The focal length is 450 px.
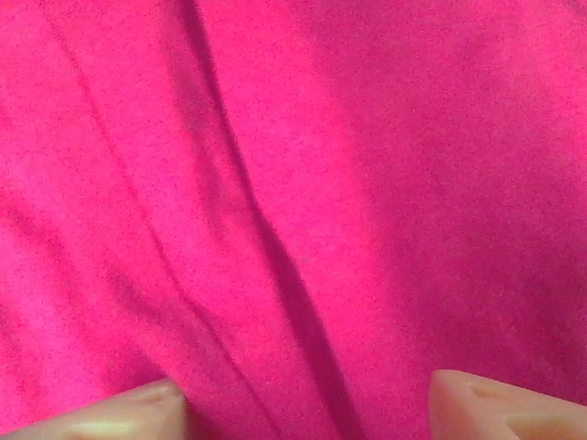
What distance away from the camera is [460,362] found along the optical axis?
119 mm

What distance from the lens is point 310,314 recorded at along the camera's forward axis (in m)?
0.11

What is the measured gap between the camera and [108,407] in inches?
3.01

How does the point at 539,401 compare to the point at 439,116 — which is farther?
the point at 439,116

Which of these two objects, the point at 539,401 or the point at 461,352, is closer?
the point at 539,401

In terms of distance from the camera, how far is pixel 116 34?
0.12 meters

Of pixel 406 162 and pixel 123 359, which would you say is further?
pixel 406 162

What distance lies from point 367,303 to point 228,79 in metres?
0.07

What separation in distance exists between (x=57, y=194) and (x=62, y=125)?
0.058 feet

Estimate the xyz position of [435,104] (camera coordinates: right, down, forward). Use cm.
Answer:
(4.4, -3.6, 13.8)

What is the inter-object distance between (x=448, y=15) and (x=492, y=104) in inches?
1.35

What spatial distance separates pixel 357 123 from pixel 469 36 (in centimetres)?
5.6

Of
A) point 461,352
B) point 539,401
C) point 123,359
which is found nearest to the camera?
point 539,401

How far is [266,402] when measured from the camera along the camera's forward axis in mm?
100

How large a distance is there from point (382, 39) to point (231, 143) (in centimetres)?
6.1

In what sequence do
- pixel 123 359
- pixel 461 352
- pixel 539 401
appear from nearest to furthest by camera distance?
pixel 539 401 < pixel 123 359 < pixel 461 352

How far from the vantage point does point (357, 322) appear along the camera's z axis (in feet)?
0.38

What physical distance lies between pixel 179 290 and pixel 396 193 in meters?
0.07

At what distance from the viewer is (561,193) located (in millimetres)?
142

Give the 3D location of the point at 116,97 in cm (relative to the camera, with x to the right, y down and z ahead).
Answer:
(-4.4, -3.1, 11.4)

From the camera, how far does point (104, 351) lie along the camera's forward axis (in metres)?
0.10

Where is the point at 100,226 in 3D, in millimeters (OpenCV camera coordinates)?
(-45, 1, 105)

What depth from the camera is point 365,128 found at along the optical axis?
5.14 inches
